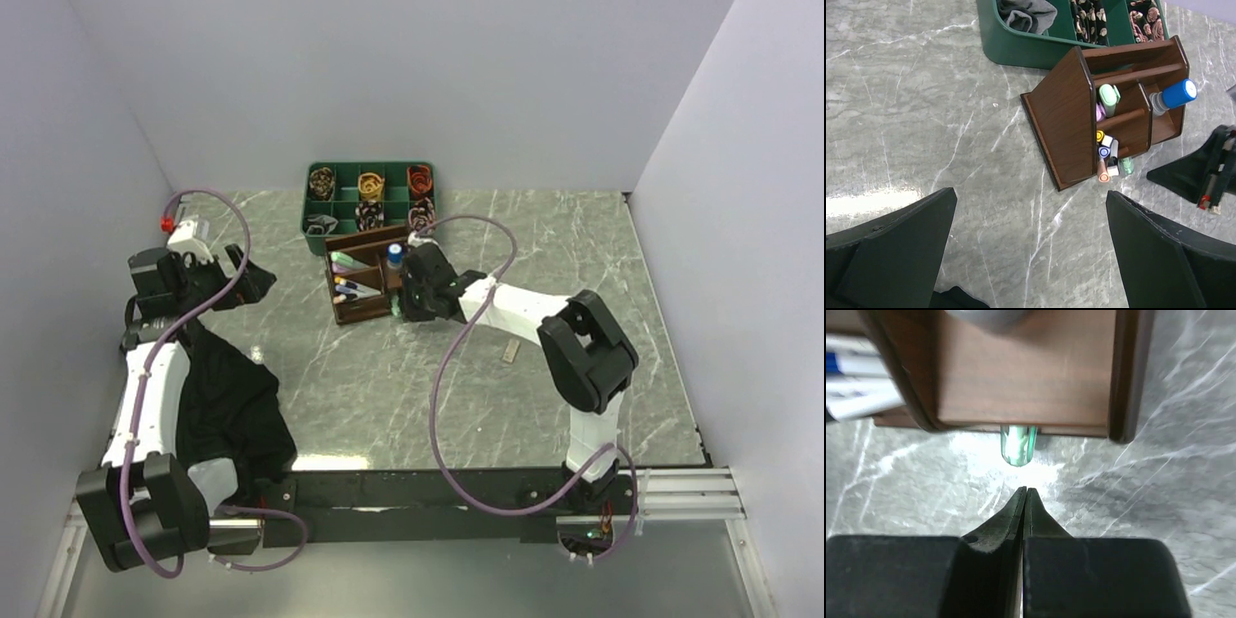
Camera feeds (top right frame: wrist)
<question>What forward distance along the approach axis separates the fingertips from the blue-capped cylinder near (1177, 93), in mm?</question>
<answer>192 mm</answer>
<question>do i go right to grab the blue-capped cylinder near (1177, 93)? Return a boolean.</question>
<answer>True</answer>
